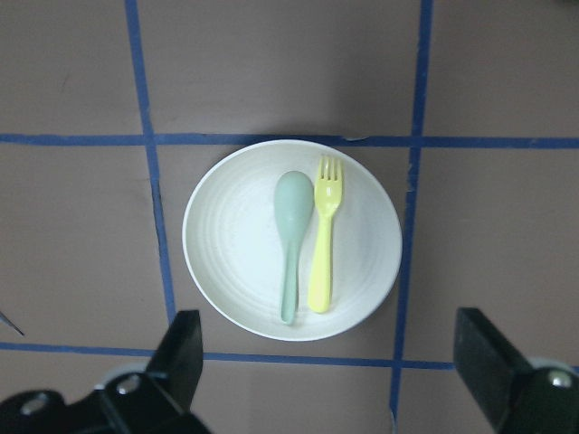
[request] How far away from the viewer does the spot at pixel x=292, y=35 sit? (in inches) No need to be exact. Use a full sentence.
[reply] The spot at pixel x=292, y=35 is at a depth of 14 inches.
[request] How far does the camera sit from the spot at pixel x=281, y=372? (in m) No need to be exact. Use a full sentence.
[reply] The estimated depth of the spot at pixel x=281, y=372 from the camera is 0.47 metres.
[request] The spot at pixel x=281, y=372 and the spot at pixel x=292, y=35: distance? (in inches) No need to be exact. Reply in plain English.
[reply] Straight-line distance, the spot at pixel x=281, y=372 to the spot at pixel x=292, y=35: 14 inches.
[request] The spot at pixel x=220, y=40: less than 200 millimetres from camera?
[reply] No.
